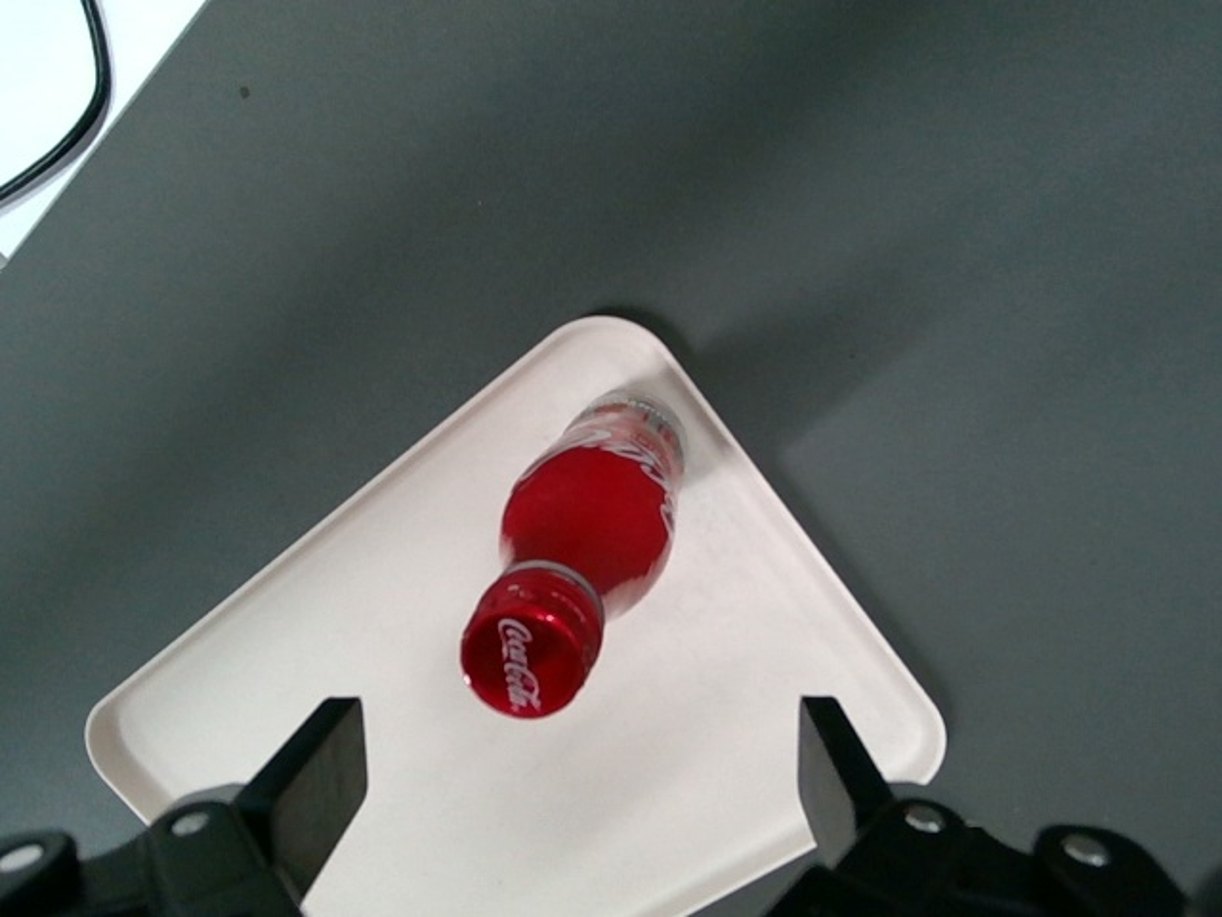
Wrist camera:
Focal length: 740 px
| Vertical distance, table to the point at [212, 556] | 0.000 m |
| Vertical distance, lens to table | 0.309 m |
